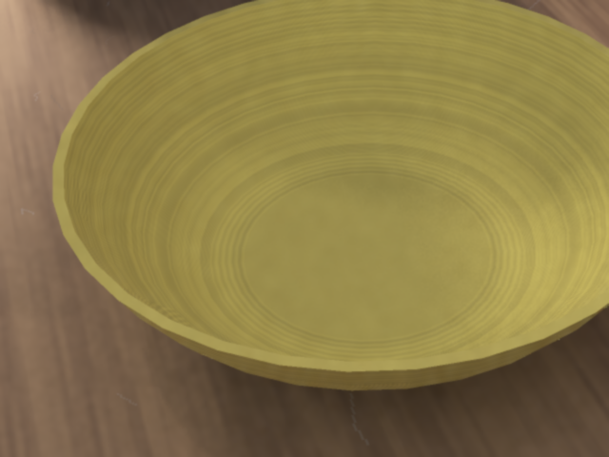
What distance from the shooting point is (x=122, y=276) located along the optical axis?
287mm

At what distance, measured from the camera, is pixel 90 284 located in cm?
33.2

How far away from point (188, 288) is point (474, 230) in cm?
9.0

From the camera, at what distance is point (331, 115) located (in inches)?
14.54

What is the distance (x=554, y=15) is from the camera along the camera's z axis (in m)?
0.438

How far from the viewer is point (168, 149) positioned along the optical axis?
1.130ft

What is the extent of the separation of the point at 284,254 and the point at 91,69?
138 mm

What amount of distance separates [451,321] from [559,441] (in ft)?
0.151

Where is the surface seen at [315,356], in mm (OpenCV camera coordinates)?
(3, 35, 298)

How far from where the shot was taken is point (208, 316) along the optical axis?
0.996ft

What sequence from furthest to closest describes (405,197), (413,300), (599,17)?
(599,17) → (405,197) → (413,300)

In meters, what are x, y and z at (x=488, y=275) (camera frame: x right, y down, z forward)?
(0.054, 0.014, 0.320)

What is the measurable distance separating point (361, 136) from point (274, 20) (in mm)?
48

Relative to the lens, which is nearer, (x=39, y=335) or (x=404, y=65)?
(x=39, y=335)

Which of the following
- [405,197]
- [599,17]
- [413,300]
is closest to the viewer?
[413,300]

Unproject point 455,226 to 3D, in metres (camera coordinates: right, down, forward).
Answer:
(0.046, -0.001, 0.338)

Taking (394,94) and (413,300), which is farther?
(394,94)

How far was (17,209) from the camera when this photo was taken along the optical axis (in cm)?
36.1

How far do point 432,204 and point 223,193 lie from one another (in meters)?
0.066

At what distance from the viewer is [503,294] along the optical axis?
313 millimetres

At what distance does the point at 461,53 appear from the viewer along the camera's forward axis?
1.190ft

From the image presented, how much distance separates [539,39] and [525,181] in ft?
0.151
